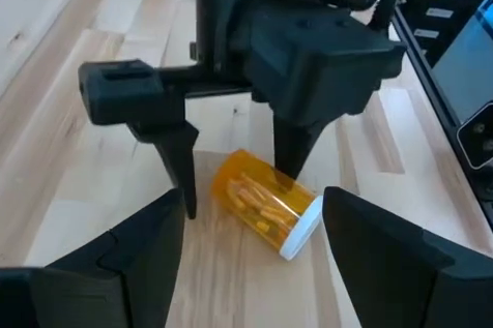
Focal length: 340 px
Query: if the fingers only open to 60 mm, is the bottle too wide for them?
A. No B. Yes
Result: A
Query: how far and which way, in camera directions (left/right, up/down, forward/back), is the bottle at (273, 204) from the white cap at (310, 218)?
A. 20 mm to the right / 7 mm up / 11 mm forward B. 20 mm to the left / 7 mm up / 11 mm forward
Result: B
